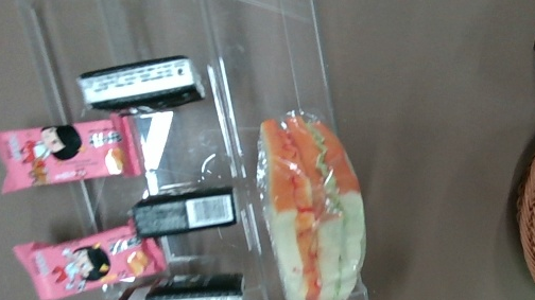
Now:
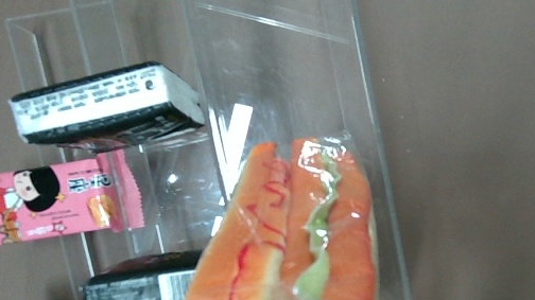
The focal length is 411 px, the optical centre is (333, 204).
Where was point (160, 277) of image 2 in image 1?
[188, 202]
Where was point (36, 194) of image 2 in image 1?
[62, 146]
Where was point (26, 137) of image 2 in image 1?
[91, 104]
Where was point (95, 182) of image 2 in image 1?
[110, 138]
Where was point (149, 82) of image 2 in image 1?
[180, 69]
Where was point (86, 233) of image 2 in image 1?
[85, 180]
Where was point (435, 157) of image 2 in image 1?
[364, 125]
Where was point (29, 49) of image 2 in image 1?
[28, 21]
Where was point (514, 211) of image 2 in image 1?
[418, 166]
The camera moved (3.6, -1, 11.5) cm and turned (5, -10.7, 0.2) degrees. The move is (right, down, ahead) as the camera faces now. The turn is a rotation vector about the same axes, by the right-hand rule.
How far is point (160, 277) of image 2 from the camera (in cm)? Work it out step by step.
Same point in image 1: (188, 202)
Lens distortion: small
Corrected for the turn = (188, 202) rotated by (-5, 10.7, -0.2) degrees = (270, 238)
Disparity in x = 270 − 160 = 110 px
Pixels from centre = 270 − 333 = -63 px
Depth = (focal length × move right − pixels from centre × move ahead) ÷ disparity = (411 × 3.6 − (-63) × 11.5) ÷ 110 = (1479.6 − (-724.5)) ÷ 110 = 2204.1 ÷ 110 = 20.0 cm
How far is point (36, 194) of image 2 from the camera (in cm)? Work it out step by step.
Same point in image 1: (62, 146)
Lens distortion: small
Corrected for the turn = (62, 146) rotated by (-5, 10.7, -0.2) degrees = (163, 187)
Disparity in x = 163 − 36 = 127 px
Pixels from centre = 163 − 333 = -170 px
Depth = (focal length × move right − pixels from centre × move ahead) ÷ disparity = (411 × 3.6 − (-170) × 11.5) ÷ 127 = (1479.6 − (-1955)) ÷ 127 = 3434.6 ÷ 127 = 27.0 cm
